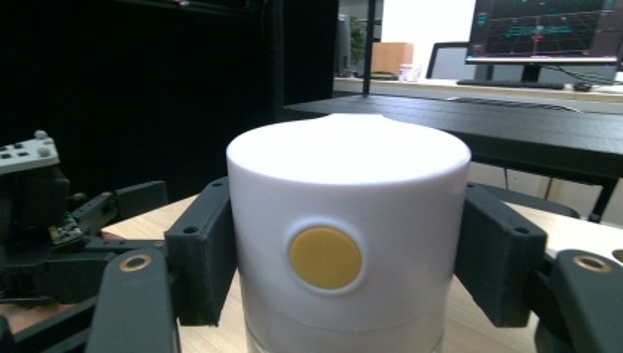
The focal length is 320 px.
What distance is the white lid seen at (348, 221) from the camera at? (Unit: metres) 0.060
From the camera's point of view, is the spot at (432, 246) or the spot at (384, 36) farther away? spot at (384, 36)
